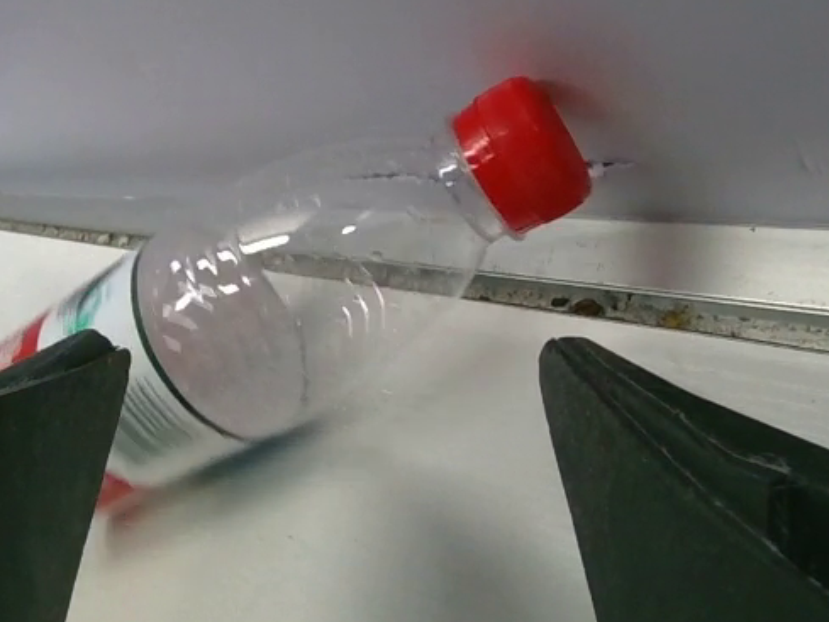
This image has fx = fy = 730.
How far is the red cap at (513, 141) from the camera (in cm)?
16.1
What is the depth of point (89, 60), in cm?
26.6
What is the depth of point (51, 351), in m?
0.132
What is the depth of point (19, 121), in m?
0.365
